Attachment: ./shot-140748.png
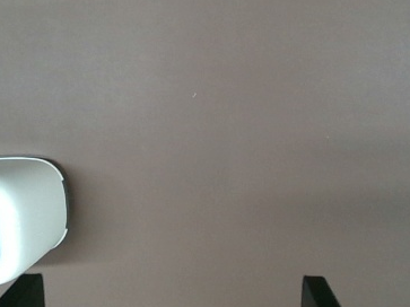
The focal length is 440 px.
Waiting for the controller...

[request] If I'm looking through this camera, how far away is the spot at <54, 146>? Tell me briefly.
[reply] Somewhere near 0.627 metres.
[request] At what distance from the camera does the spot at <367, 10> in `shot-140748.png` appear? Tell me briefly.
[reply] About 0.602 metres from the camera.
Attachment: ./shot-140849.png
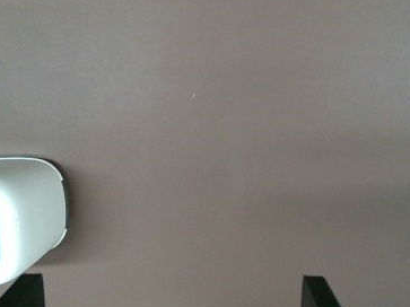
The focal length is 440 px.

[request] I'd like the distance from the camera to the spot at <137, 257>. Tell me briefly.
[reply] 0.643 metres from the camera.
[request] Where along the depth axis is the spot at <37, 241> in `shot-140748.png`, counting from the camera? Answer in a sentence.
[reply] That's 0.533 metres.
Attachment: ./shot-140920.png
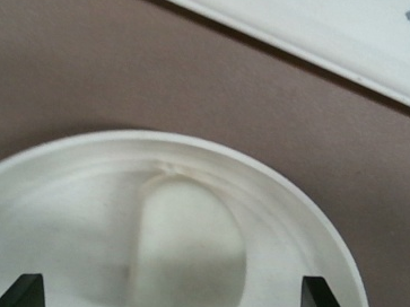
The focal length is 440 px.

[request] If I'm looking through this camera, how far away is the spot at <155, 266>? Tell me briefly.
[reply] Looks like 0.168 metres.
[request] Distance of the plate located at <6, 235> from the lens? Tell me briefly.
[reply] 0.174 metres, roughly.
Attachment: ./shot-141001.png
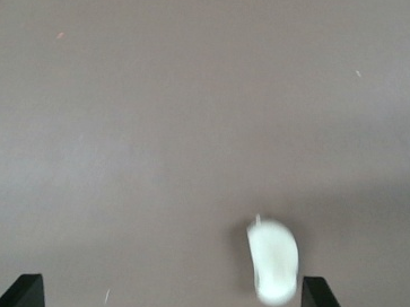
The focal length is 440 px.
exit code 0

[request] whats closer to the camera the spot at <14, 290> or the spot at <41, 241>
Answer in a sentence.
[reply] It's the spot at <14, 290>.
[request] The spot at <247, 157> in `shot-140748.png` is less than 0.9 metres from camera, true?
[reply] Yes
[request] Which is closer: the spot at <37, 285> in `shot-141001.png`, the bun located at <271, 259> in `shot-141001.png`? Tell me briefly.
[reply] The spot at <37, 285> in `shot-141001.png`, by the look of it.
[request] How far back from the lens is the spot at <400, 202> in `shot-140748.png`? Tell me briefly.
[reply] Roughly 0.630 metres.
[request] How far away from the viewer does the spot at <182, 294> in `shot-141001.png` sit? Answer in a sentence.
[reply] The depth is 0.402 metres.
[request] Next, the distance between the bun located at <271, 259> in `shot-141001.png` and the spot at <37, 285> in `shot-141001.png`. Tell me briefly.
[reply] Best guess: 0.249 metres.
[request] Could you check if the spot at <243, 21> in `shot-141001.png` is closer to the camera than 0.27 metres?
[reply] No
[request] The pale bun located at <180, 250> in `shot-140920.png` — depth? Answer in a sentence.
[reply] The depth is 0.169 metres.
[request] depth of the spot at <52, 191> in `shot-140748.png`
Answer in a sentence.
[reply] I'd estimate 0.587 metres.
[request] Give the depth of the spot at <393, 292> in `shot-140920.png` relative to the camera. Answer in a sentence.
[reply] That's 0.213 metres.
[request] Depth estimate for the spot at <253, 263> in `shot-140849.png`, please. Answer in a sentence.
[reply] The depth is 0.642 metres.
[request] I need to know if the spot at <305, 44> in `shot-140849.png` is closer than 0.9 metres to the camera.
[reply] Yes
